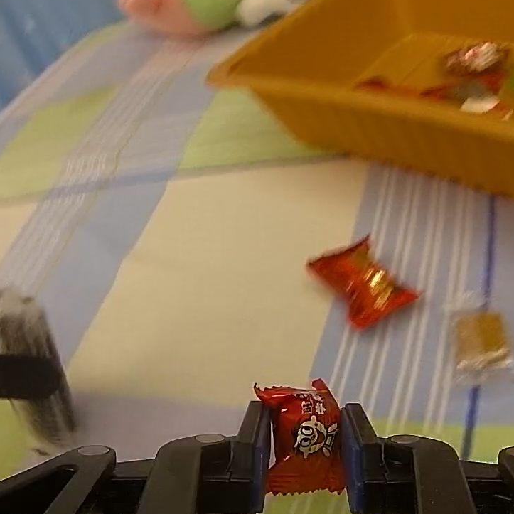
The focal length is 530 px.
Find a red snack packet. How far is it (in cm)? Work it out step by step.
Location: (307, 417)
Endpoints: (296, 388), (305, 492)
Apparent size = √((305 - 296)² + (492 - 388)²) = 104 px
Real size ≈ 2.9 cm
Distance from the camera = focal length · real size / apparent size = 530 · 2.9 / 104 = 14.8 cm
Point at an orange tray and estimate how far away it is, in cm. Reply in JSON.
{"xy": [390, 23], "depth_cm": 38.9}
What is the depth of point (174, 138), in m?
0.41
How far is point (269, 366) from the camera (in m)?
0.24
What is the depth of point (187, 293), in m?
0.29
